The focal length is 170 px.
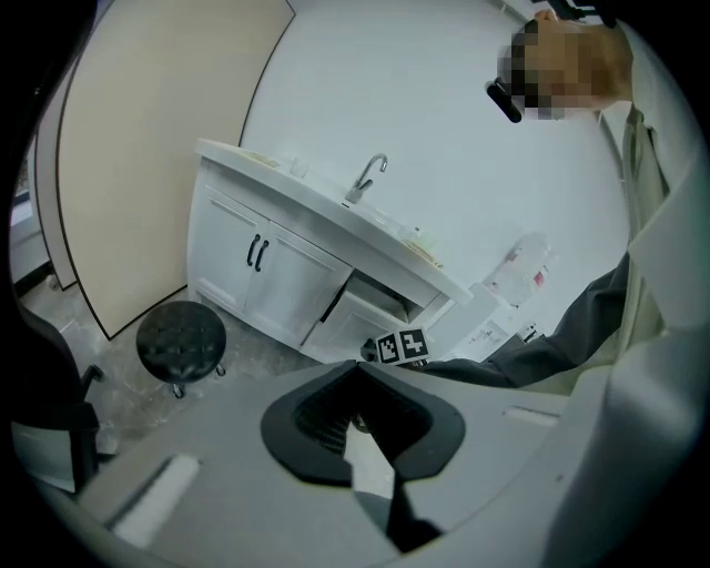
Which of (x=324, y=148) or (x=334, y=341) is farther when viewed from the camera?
(x=324, y=148)

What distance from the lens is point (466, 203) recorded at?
0.758m

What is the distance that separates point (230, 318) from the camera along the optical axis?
78.3cm

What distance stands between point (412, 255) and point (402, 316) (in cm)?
26.0

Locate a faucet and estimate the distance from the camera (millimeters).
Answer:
(357, 191), 722 millimeters

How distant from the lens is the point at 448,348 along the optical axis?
2.917 feet

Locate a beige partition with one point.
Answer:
[155, 165]

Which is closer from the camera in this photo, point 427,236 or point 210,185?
point 210,185

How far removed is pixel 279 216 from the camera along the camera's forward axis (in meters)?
0.449

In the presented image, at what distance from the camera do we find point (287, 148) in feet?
2.351

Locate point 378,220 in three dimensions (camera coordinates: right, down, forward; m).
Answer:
(0.119, -0.303, 0.796)

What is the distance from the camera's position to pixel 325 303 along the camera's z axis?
0.576 m

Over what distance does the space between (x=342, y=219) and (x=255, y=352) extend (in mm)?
777

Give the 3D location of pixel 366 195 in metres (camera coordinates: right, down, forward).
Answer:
(0.061, -0.442, 0.807)

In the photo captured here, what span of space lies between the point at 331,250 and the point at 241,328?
71.0cm

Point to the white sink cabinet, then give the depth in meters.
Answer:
(279, 271), 0.536 meters

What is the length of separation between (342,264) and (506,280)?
96.2 cm

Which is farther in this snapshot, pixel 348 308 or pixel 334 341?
pixel 334 341

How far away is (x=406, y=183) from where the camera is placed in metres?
0.757

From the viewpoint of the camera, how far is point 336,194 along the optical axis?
803 mm
